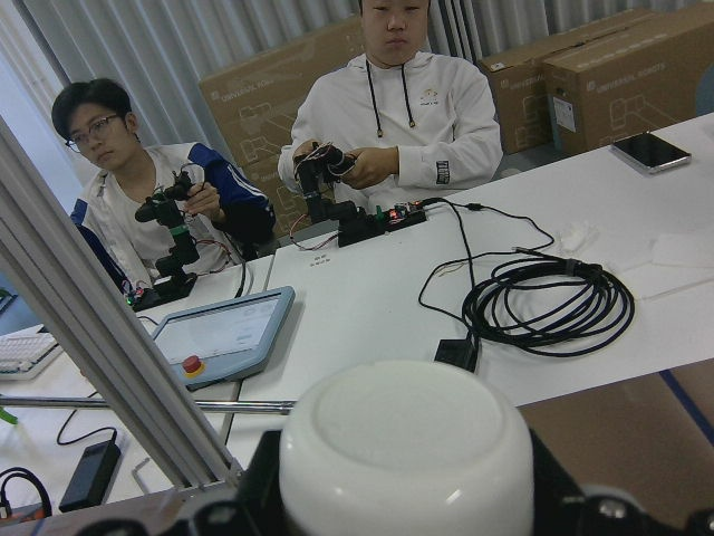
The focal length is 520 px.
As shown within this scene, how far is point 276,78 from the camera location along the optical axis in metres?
2.756

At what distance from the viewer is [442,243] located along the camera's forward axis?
1002mm

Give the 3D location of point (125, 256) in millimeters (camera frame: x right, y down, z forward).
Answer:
(-655, -33, 1452)

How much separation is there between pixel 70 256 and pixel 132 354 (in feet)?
0.334

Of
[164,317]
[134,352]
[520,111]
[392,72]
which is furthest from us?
[520,111]

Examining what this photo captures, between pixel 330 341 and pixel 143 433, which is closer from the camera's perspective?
pixel 143 433

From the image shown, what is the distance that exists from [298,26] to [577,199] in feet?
8.405

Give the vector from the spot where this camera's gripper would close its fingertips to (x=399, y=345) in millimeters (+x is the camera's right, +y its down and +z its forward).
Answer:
(51, 61, 636)

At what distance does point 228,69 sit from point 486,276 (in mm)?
2313

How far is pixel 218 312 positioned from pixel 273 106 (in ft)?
6.762

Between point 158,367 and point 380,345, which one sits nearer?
point 158,367

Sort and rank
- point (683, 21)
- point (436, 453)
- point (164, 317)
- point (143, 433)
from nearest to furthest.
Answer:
1. point (436, 453)
2. point (143, 433)
3. point (164, 317)
4. point (683, 21)

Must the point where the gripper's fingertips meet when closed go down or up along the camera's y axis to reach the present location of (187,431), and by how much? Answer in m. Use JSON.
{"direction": "down", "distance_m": 0.103}

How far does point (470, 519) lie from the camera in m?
0.101

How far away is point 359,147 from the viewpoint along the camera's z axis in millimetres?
1368

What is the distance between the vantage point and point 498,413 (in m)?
0.121

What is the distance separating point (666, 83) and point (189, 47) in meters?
2.577

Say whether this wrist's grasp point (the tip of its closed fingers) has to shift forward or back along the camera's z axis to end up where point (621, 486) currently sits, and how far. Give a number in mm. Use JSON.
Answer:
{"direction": "forward", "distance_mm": 276}

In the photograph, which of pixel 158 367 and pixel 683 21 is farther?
pixel 683 21

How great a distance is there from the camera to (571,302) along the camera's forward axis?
2.325ft

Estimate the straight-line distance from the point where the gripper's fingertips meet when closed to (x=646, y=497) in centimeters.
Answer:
36.8

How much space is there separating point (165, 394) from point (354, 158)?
85.6cm

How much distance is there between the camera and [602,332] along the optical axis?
683mm

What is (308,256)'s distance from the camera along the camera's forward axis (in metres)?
1.147

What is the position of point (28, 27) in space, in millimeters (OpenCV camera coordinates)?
(-1929, -1402, 2998)

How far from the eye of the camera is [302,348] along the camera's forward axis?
871 mm

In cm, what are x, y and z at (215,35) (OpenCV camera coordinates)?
(-84.5, -137.1, 305.4)
